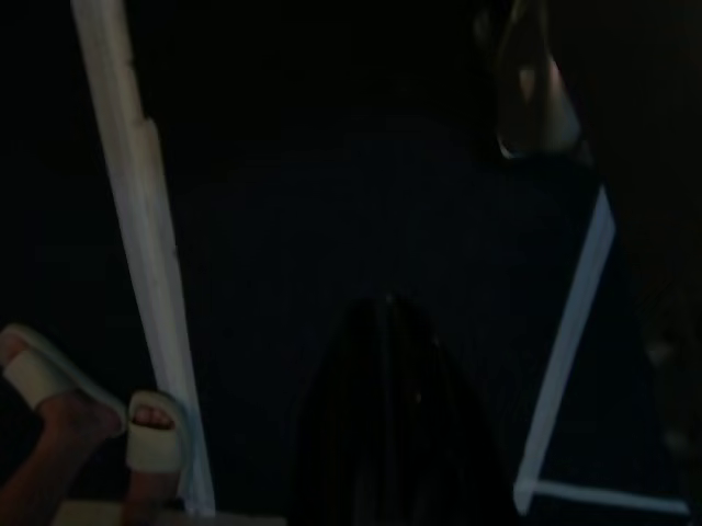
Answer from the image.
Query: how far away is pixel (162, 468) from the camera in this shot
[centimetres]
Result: Roughly 82 cm
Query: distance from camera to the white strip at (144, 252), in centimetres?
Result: Roughly 68 cm
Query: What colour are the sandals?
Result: The sandals are a pale off-white or cream.
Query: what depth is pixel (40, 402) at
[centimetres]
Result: Roughly 77 cm
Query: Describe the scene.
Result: A very dark floor is seen from above, with pale strips running along the left and right sides. A person's feet in slide sandals are at the lower left, and a dark, tapered shape rises from the bottom centre. Another object, partly lit, is at the upper right.
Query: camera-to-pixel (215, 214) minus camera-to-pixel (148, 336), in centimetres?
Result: Roughly -13 cm
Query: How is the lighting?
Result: Very dim, with most details lost.
